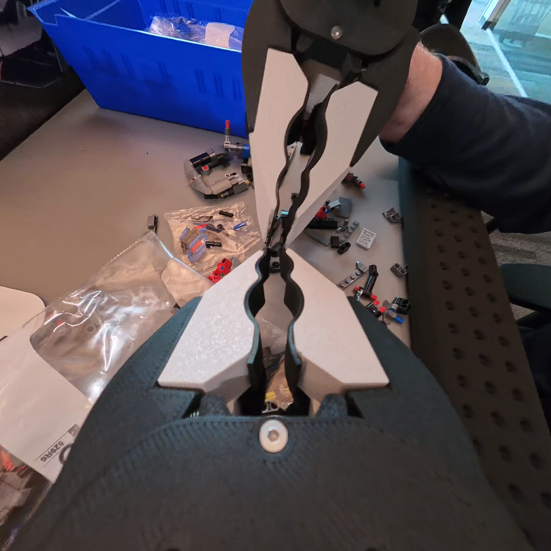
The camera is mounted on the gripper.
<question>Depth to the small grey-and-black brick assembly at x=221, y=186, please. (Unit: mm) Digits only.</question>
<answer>274</answer>
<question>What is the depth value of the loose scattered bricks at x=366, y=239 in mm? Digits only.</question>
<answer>266</answer>
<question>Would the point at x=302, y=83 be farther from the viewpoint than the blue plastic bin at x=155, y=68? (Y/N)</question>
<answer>N.</answer>
